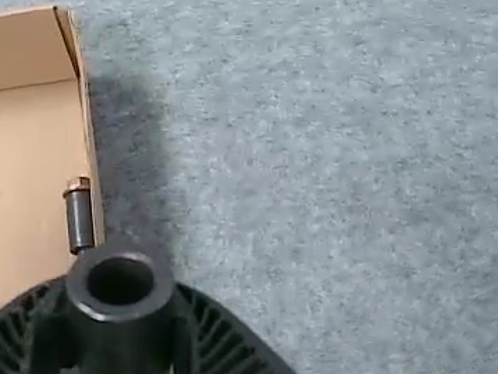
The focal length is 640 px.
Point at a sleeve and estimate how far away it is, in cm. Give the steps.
Location: (123, 370)
Edge pixels: (77, 339), (176, 334)
Span in the image = sqrt((176 - 77)^2 + (339 - 334)^2) = 99 px
Real span ≈ 1.9 cm
Distance from the camera = focal length * real span / span in the image = 640 * 1.9 / 99 = 12.3 cm
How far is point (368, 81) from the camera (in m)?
0.40
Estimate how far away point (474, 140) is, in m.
0.37
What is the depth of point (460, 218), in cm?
35.1
